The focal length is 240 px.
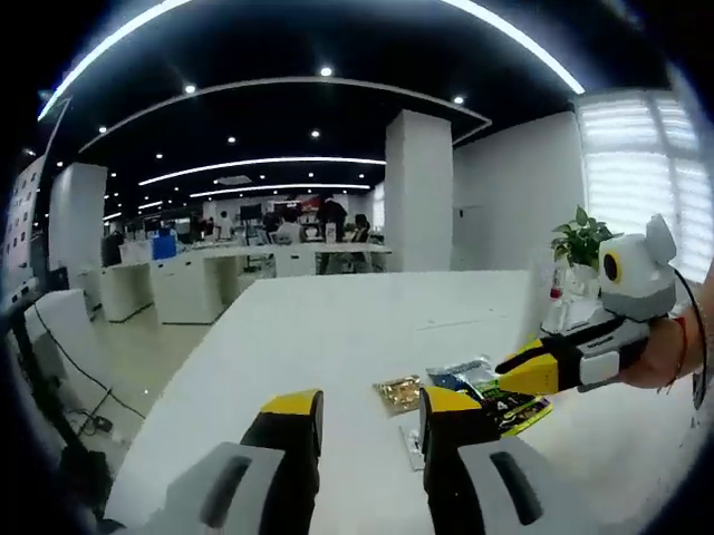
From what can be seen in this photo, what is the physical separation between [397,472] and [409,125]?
3114 mm

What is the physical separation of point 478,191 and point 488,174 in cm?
31.4

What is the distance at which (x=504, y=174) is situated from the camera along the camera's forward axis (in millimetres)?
2438

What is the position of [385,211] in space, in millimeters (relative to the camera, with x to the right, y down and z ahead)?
(250, -1003, 3201)

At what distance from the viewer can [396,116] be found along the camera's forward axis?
8.758ft

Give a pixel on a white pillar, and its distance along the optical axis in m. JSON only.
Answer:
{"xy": [417, 190], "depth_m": 2.623}

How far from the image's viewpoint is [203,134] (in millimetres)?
2570

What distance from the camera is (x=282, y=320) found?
0.50 meters

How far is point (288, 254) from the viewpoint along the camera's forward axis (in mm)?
2230

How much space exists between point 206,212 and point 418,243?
499.2 centimetres

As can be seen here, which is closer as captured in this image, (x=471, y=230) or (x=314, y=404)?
(x=314, y=404)

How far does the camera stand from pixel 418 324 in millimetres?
488

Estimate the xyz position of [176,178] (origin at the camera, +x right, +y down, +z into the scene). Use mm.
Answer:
(-4522, -2465, 3807)

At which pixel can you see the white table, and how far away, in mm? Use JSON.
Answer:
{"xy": [335, 333], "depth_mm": 447}

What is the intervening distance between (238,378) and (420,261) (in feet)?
8.88

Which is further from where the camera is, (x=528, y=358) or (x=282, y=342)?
(x=282, y=342)

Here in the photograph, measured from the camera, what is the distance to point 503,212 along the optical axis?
256.7 cm

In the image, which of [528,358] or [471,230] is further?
[471,230]

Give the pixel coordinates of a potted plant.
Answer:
(580, 241)

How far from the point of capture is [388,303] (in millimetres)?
636
